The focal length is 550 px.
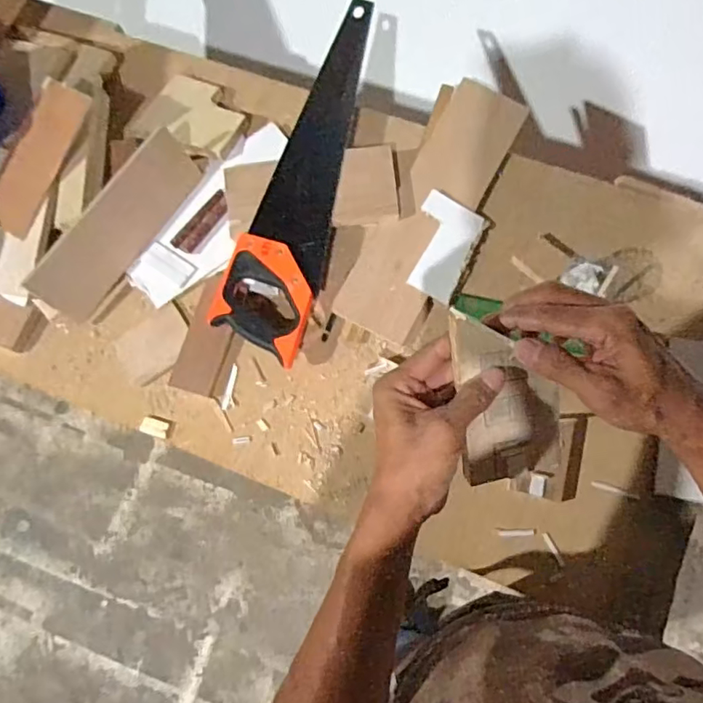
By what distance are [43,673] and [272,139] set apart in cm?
147.7

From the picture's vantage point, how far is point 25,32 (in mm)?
875

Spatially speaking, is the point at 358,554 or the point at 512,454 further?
the point at 512,454

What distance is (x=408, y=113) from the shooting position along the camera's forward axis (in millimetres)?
1171

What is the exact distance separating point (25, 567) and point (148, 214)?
4.075 ft

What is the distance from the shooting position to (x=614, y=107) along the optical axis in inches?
40.24

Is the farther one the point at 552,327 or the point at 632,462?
the point at 632,462

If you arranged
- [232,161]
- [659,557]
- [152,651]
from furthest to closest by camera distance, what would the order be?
[152,651] → [232,161] → [659,557]

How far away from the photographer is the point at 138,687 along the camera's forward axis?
1.390 m

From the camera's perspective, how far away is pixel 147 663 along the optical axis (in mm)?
1436

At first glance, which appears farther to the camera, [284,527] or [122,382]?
[284,527]

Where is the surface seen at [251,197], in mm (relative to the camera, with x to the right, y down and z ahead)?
(-121, -194, 736)

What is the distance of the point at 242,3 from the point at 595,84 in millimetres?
720

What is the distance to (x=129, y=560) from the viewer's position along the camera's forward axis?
1506 millimetres

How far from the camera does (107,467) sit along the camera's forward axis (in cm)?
159.8

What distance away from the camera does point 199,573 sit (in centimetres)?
148.6

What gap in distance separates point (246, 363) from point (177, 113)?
363 mm

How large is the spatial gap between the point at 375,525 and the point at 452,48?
995 millimetres

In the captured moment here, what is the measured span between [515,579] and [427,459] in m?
0.339

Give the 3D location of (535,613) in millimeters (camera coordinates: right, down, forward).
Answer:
(149, 211, 417)

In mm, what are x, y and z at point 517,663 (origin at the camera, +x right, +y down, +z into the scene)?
(112, 209, 346)

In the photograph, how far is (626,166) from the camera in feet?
3.376

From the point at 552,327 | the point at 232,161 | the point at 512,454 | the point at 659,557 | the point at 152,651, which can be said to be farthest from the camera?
the point at 152,651
